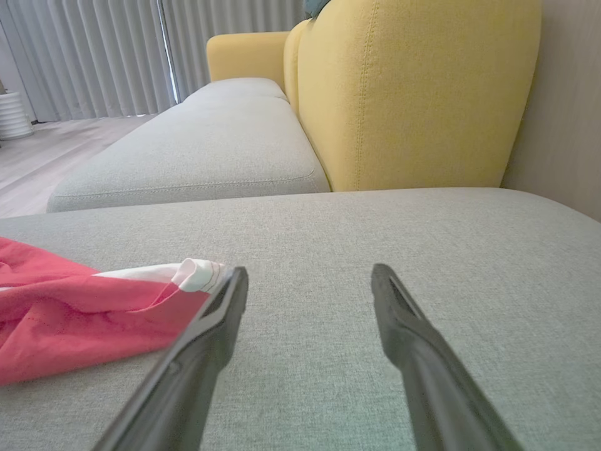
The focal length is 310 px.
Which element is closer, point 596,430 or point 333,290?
point 596,430

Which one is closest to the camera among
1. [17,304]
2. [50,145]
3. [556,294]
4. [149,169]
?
[17,304]

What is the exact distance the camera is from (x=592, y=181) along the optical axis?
425mm

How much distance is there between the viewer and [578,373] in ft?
0.535

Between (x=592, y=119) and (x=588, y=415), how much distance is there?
0.449 m

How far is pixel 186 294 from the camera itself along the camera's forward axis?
6.69 inches

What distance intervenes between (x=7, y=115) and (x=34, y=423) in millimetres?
3579

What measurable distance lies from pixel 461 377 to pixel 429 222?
0.938 ft

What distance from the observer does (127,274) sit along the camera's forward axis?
18.0 centimetres

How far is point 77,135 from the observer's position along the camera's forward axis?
8.827ft

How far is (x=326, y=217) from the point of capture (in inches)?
13.48

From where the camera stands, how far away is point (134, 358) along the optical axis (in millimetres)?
182

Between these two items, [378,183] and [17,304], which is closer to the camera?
[17,304]

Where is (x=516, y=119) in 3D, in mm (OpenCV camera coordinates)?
(358, -176, 512)

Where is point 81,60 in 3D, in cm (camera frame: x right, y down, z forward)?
(-221.5, -167.1, 320.5)

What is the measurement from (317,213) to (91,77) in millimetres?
3949

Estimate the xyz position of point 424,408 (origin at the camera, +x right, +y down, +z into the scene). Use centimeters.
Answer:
(2.7, 3.9, 6.2)

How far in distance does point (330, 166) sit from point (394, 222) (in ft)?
1.164

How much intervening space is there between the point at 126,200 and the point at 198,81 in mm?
3290

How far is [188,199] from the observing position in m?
0.586

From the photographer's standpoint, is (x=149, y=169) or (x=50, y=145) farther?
(x=50, y=145)

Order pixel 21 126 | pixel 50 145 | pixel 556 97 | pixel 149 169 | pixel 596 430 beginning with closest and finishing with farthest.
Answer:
pixel 596 430 → pixel 556 97 → pixel 149 169 → pixel 50 145 → pixel 21 126

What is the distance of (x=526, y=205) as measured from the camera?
377mm
